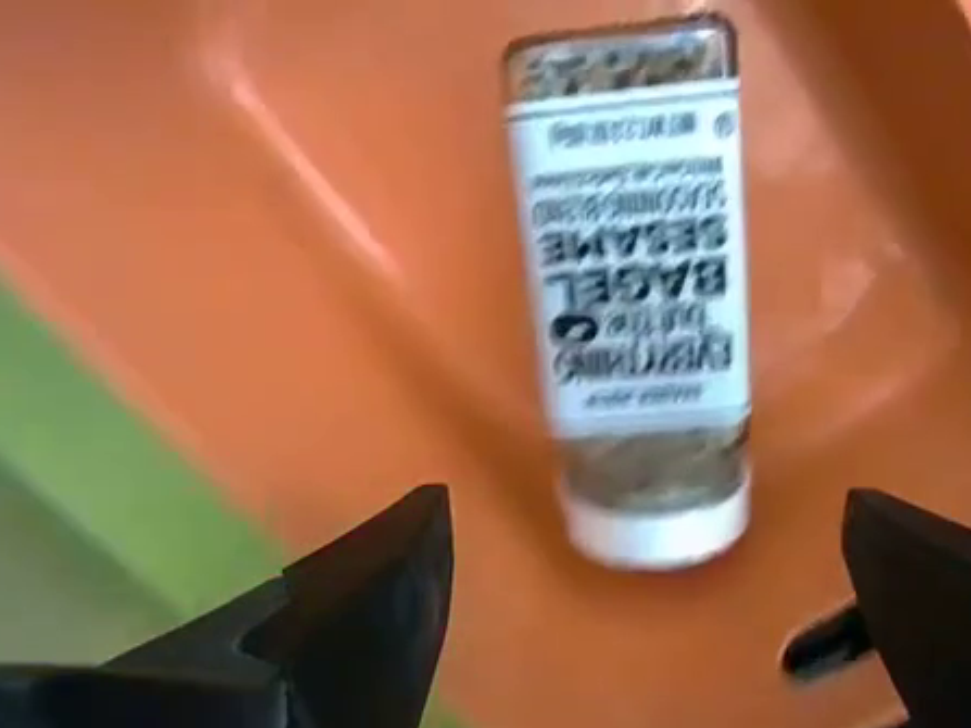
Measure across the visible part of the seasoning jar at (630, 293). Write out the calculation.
Actual size ≈ 4.1 cm
Opposite edges: (530, 298), (745, 288)
Size in the image = sqrt((745 - 530)^2 + (298 - 288)^2) = 215 px
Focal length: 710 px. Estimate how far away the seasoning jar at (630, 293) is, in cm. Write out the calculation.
Distance from the camera = focal length * actual size / size in the image = 710 * 4.1 / 215 = 13.5 cm
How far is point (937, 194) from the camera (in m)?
0.162
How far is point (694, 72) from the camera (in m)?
0.120
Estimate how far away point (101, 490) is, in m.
0.207
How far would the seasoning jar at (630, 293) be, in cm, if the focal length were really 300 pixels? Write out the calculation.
Distance from the camera = focal length * actual size / size in the image = 300 * 4.1 / 215 = 5.7 cm
